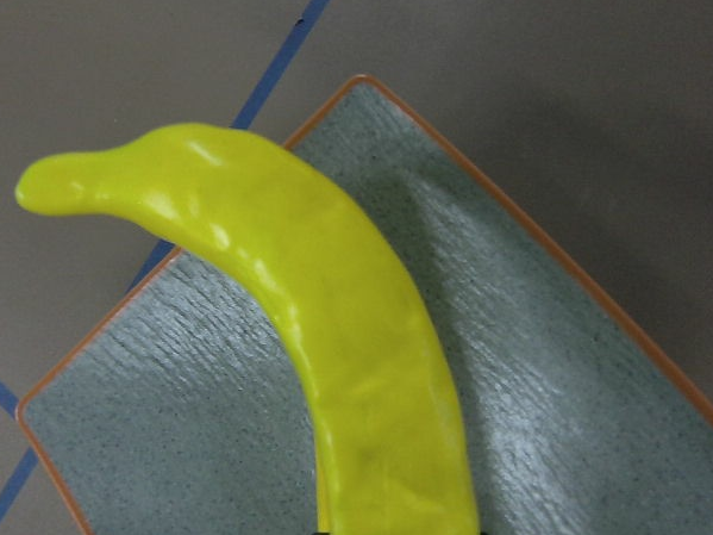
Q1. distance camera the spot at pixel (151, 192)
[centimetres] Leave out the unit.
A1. 17.0

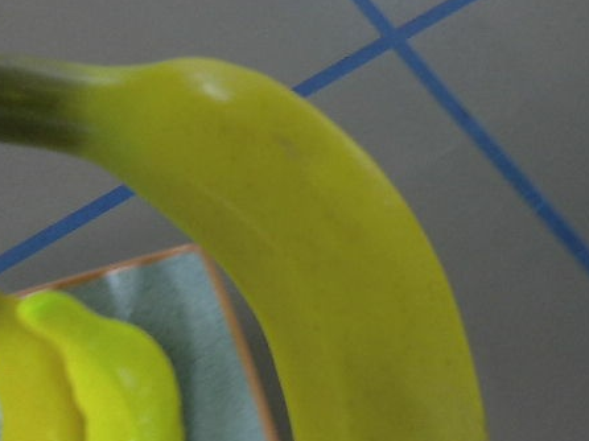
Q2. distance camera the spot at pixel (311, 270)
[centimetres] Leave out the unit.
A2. 11.9

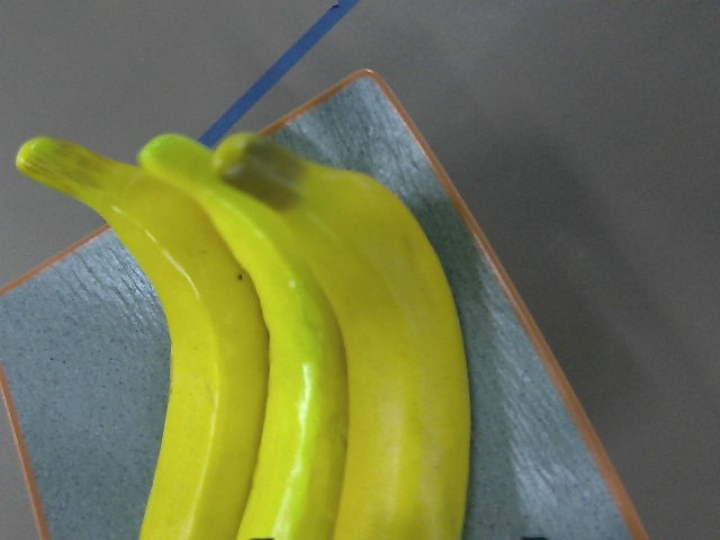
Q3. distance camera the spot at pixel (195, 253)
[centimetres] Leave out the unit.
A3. 17.7

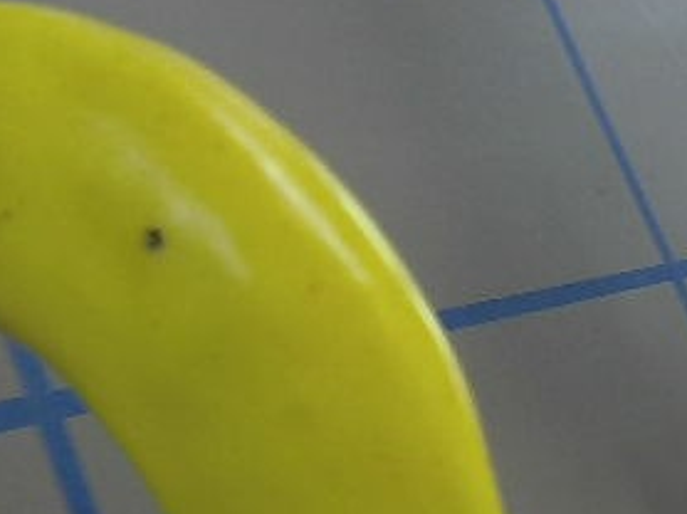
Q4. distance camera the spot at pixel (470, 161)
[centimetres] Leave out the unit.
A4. 57.4

